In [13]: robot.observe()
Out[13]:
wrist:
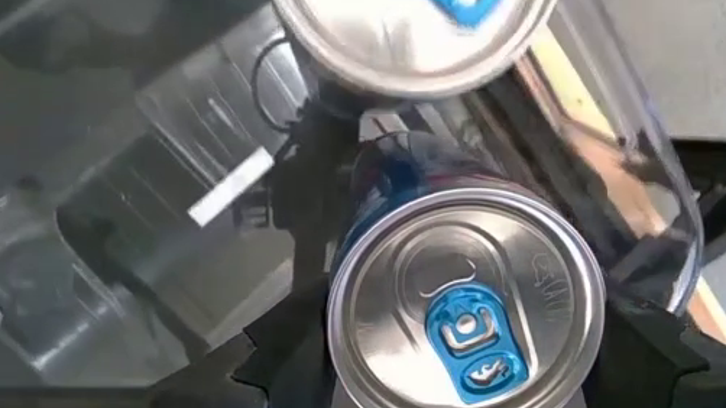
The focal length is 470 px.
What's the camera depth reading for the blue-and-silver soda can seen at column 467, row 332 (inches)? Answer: Roughly 3.2 inches.
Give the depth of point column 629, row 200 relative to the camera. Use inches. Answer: Roughly 8.5 inches.
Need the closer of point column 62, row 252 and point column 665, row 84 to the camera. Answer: Point column 62, row 252.
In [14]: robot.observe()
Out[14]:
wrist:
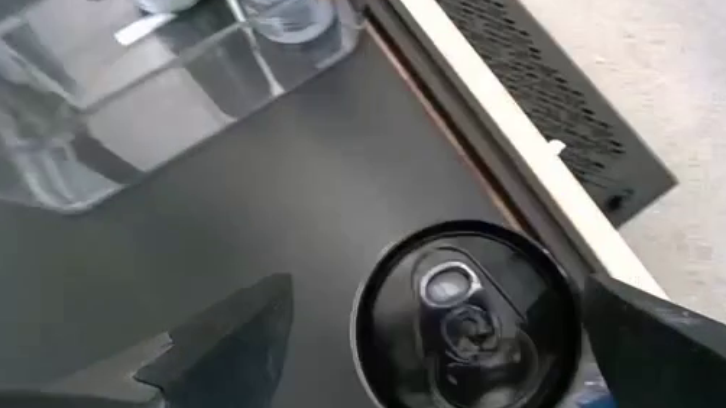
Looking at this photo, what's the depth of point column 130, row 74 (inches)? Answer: Roughly 12.4 inches.
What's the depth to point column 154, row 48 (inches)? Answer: Roughly 12.5 inches.
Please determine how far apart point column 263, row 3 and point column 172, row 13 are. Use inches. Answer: Roughly 3.7 inches.
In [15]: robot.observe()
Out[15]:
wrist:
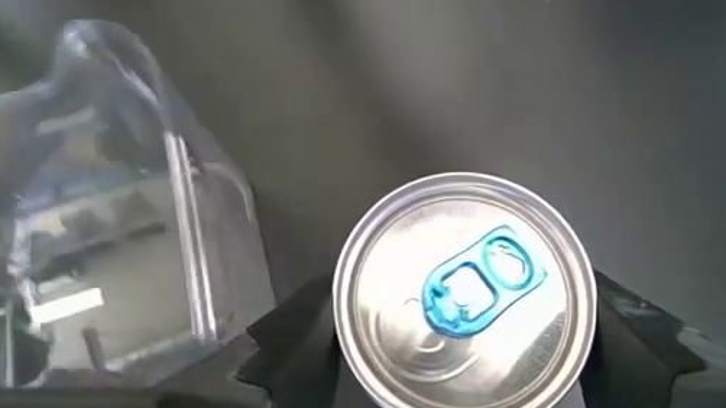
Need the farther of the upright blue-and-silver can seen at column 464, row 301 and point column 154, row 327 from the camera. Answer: Point column 154, row 327.
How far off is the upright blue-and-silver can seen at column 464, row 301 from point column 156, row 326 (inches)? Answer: Roughly 8.7 inches.
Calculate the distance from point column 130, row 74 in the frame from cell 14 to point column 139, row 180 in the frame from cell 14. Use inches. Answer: Roughly 2.9 inches.
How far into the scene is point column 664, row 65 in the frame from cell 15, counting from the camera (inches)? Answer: Roughly 10.1 inches.
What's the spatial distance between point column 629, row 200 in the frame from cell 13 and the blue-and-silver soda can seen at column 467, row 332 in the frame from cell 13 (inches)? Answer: Roughly 6.8 inches.
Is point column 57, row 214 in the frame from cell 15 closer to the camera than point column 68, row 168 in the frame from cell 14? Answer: No.
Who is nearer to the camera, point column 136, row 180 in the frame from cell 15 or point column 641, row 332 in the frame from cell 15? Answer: Point column 641, row 332 in the frame from cell 15.
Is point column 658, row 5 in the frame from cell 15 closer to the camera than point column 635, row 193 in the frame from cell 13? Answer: No.
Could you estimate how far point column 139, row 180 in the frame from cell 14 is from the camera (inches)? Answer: Roughly 11.6 inches.
